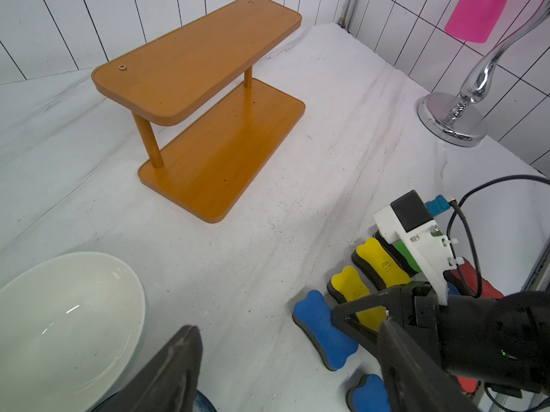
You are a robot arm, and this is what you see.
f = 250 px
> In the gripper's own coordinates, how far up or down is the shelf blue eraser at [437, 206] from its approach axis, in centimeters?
down by 2.2 cm
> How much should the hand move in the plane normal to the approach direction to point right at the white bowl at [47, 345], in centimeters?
left by 22.0 cm / down by 13.4 cm
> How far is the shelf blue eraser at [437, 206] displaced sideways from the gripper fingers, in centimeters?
right by 13.9 cm
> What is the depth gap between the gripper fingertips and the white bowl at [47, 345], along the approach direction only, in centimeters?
around 8.3 cm
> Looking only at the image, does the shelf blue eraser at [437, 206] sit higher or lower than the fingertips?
higher
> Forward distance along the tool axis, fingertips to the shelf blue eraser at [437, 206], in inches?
around 5.1 in
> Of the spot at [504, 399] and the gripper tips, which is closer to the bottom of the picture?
the spot at [504, 399]
